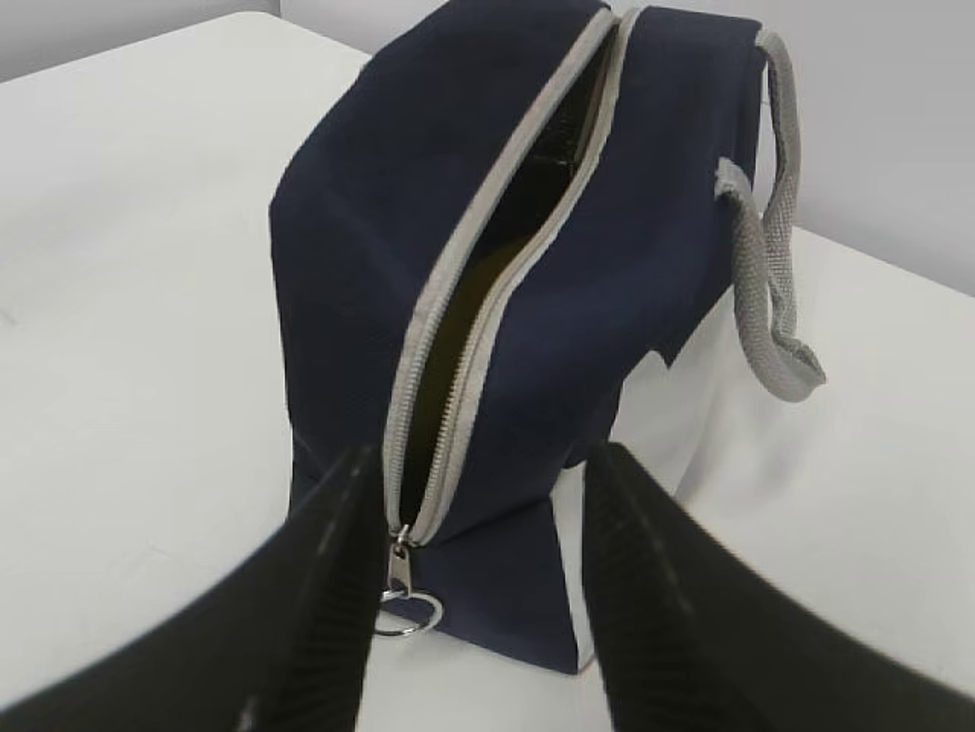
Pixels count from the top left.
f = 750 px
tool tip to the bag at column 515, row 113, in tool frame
14 mm to the right / 38 mm up / 157 mm forward
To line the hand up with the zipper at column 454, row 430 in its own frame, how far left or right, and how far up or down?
7 mm to the left / 35 mm down
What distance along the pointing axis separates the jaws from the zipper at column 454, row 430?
about 77 mm
